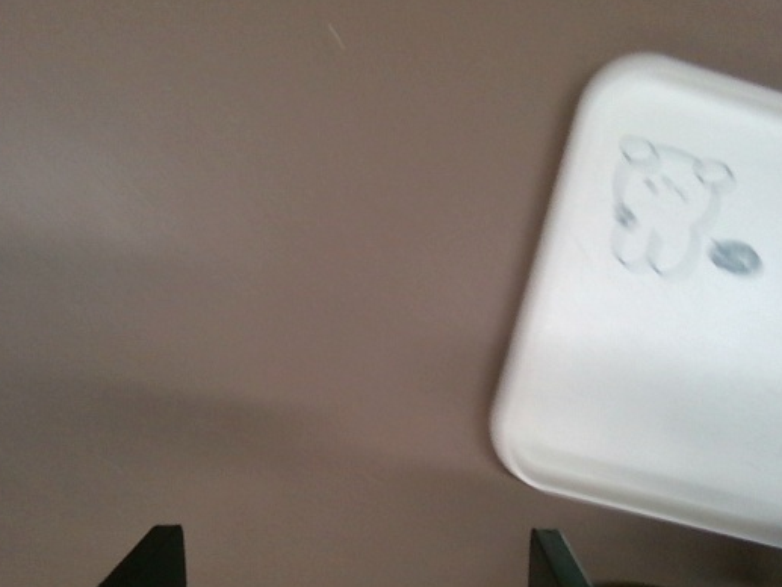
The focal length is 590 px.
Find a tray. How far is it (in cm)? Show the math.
Pixel: (707, 380)
Edges: (674, 521), (777, 95)
Size in pixels = sqrt((777 - 674)^2 + (521 - 95)^2) = 438 px
Actual size ≈ 22.5 cm
Depth = focal length * actual size / size in pixels = 590 * 22.5 / 438 = 30.3 cm
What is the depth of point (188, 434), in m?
0.295
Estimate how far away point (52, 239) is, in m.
0.283
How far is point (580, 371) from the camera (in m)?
0.297
